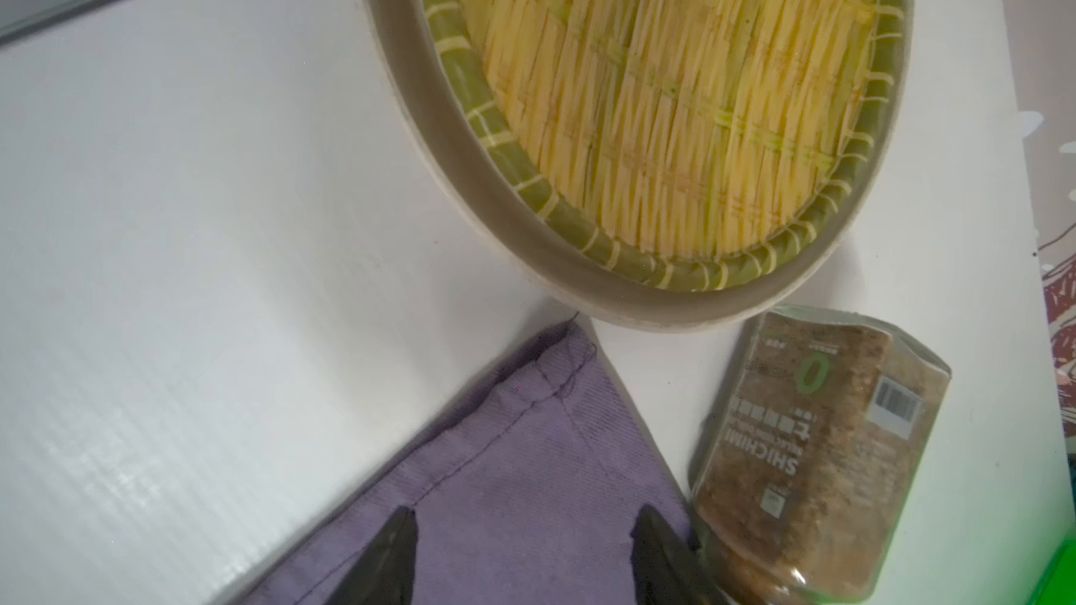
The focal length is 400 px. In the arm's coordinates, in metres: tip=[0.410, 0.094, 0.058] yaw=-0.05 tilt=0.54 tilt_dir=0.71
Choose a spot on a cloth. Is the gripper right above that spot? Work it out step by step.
Cloth: pixel (526, 480)
Spot straight below the gripper: (471, 442)
Error right in the image ≈ 0.020 m
Error up in the image ≈ -0.017 m
Image right, in the arm's axes = (cos(yaw), sin(yaw)) = (cos(-0.05), sin(-0.05)) = (0.999, -0.050)
Image up, in the arm's axes = (-sin(yaw), cos(yaw)) = (0.050, 0.999)
Move = error right × image right + error up × image up = 0.020 × (0.999, -0.050) + (-0.017) × (0.050, 0.999) = (0.019, -0.018) m
New position = tip + move = (0.410, 0.094) + (0.019, -0.018) = (0.429, 0.076) m
Distance to move = √(0.019² + (-0.018)²) = 0.026 m
Lined up (within 0.02 m)? 0.026 ≥ 0.02, so no
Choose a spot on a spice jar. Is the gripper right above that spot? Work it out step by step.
Spice jar: pixel (826, 417)
Spot straight below the gripper: (471, 442)
Error right in the image ≈ 0.109 m
Error up in the image ≈ 0.007 m
Image right, in the arm's axes = (cos(yaw), sin(yaw)) = (cos(-0.05), sin(-0.05)) = (0.999, -0.050)
Image up, in the arm's axes = (-sin(yaw), cos(yaw)) = (0.050, 0.999)
Move = error right × image right + error up × image up = 0.109 × (0.999, -0.050) + 0.007 × (0.050, 0.999) = (0.109, 0.002) m
New position = tip + move = (0.410, 0.094) + (0.109, 0.002) = (0.519, 0.096) m
Distance to move = √(0.109² + 0.002²) = 0.109 m
Lined up (within 0.02 m)? 0.109 ≥ 0.02, so no
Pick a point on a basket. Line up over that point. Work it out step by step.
Basket: pixel (678, 118)
Spot straight below the gripper: (471, 442)
Error right in the image ≈ 0.068 m
Error up in the image ≈ 0.101 m
Image right, in the arm's axes = (cos(yaw), sin(yaw)) = (cos(-0.05), sin(-0.05)) = (0.999, -0.050)
Image up, in the arm's axes = (-sin(yaw), cos(yaw)) = (0.050, 0.999)
Move = error right × image right + error up × image up = 0.068 × (0.999, -0.050) + 0.101 × (0.050, 0.999) = (0.073, 0.097) m
New position = tip + move = (0.410, 0.094) + (0.073, 0.097) = (0.483, 0.191) m
Distance to move = √(0.073² + 0.097²) = 0.121 m
Lined up to begin with (within 0.02 m)? 0.121 ≥ 0.02, so no
